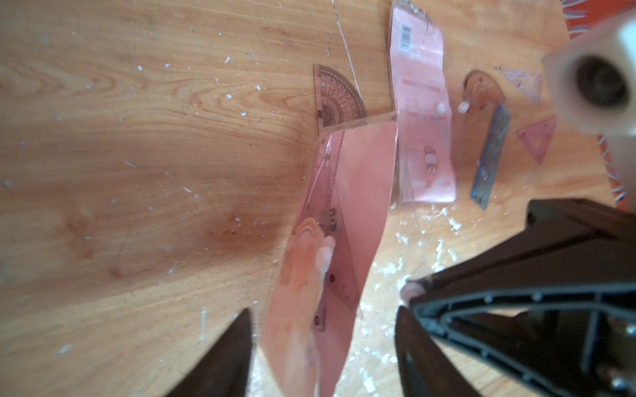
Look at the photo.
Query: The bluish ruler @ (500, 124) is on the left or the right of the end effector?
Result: right
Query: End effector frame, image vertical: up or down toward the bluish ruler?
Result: up
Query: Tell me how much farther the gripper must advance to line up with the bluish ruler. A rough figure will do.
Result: 27 cm
